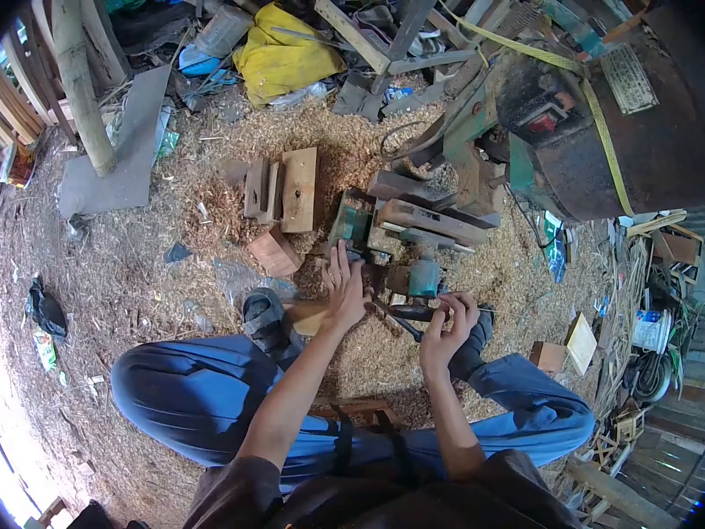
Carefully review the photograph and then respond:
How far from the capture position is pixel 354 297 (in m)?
0.525

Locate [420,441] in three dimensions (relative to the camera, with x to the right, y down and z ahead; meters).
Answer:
(0.128, 0.327, 0.417)

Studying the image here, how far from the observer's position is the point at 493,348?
0.800 metres

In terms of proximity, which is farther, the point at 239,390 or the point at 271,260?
the point at 271,260

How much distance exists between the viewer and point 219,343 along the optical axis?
1.547 feet

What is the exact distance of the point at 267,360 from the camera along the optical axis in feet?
1.841

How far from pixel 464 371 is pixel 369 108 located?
2.516 ft

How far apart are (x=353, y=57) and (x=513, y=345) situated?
1.109 metres

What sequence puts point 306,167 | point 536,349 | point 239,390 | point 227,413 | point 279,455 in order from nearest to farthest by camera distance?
1. point 279,455
2. point 227,413
3. point 239,390
4. point 306,167
5. point 536,349

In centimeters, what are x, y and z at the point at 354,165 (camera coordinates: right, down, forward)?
(0.6, -24.2, 63.3)

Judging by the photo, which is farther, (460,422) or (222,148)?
(222,148)

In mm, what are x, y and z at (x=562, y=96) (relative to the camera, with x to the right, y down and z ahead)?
(116, -94, 94)

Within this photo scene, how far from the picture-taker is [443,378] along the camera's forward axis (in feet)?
1.290

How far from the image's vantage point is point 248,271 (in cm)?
65.6

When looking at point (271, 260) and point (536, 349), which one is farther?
point (536, 349)

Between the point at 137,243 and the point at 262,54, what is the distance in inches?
26.02

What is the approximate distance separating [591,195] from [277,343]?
0.629 meters

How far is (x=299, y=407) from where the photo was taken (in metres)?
0.352

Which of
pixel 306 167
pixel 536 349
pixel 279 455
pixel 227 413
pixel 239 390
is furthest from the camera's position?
pixel 536 349

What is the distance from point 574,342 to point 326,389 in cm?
105.8

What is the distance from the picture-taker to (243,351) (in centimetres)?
49.4

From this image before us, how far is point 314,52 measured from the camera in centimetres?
58.8

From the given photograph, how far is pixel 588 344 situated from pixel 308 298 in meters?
1.307
